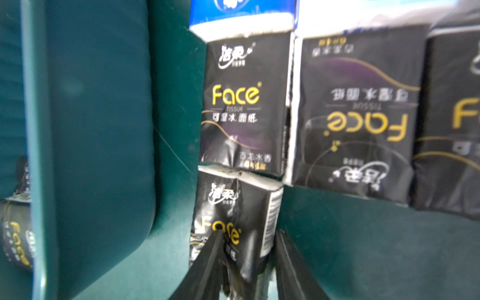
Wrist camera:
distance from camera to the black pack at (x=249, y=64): 8 centimetres
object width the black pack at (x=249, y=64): 4 centimetres
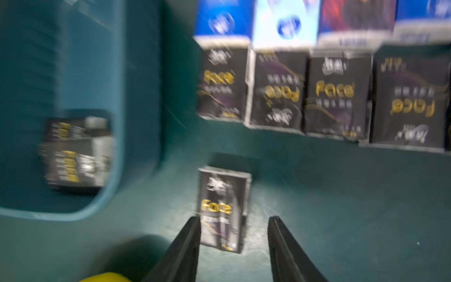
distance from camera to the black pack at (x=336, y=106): 12 centimetres
